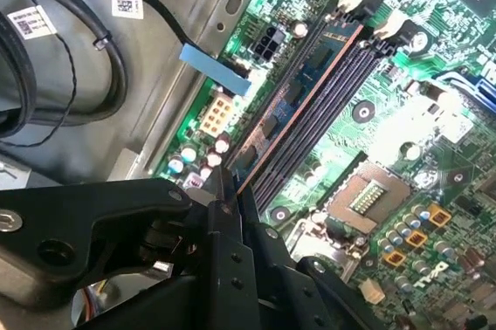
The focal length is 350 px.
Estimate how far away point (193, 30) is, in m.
0.174
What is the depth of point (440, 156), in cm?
19.5
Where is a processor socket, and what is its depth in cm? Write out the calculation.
Pixel: (365, 196)
Opposite edges: (345, 223), (390, 174)
Size in pixels = sqrt((390 - 345)^2 + (223 - 174)^2) = 67 px
Physical size ≈ 3.9 cm
Depth = focal length * physical size / size in pixels = 350 * 3.9 / 67 = 20.4 cm
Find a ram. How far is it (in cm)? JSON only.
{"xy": [299, 87], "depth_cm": 15.8}
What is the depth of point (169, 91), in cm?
19.0
